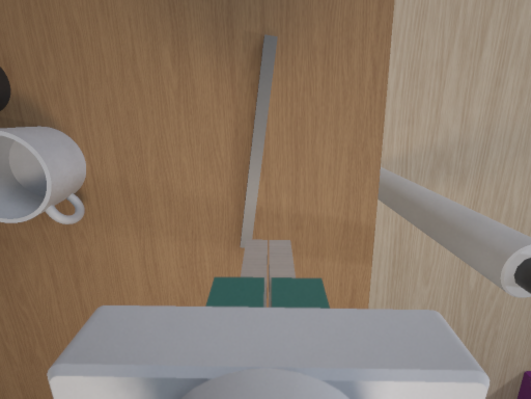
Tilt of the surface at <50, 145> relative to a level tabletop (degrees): 88 deg
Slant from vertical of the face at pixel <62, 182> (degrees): 1 deg
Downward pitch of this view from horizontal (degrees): 73 deg
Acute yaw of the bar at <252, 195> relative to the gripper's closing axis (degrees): 83 deg
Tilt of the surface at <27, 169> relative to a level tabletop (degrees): 0 deg
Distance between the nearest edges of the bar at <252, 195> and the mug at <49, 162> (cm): 19.6 centimeters
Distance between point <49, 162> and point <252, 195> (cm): 22.6 centimeters
